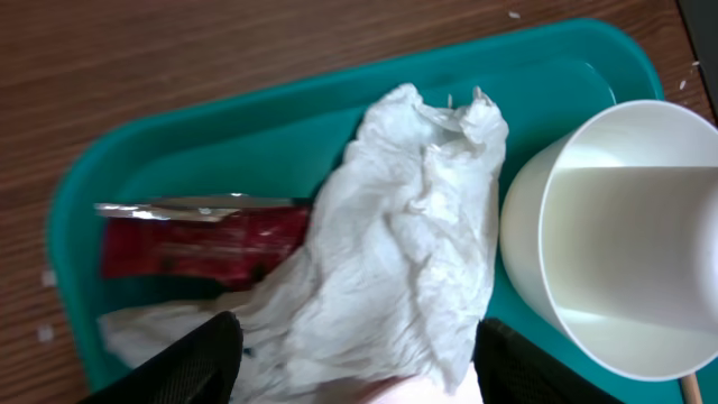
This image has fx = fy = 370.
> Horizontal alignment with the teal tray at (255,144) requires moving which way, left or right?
The teal tray at (255,144)? left.
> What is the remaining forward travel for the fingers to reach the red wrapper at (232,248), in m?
0.046 m.
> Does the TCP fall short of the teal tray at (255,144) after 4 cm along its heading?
Yes
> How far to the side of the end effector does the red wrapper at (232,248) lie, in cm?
Looks like 4.8 cm to the left.
